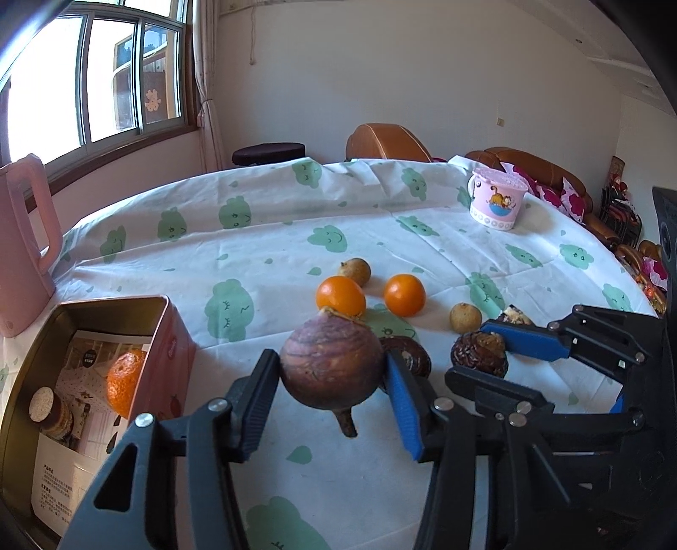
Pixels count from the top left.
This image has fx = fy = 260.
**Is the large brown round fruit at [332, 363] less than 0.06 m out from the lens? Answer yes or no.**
No.

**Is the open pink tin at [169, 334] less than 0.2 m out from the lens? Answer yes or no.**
Yes.

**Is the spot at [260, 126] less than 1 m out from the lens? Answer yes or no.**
No.

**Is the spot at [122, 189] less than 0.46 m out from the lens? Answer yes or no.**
No.

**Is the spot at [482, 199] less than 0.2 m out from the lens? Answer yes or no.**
No.

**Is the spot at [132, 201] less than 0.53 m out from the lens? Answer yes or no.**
Yes.

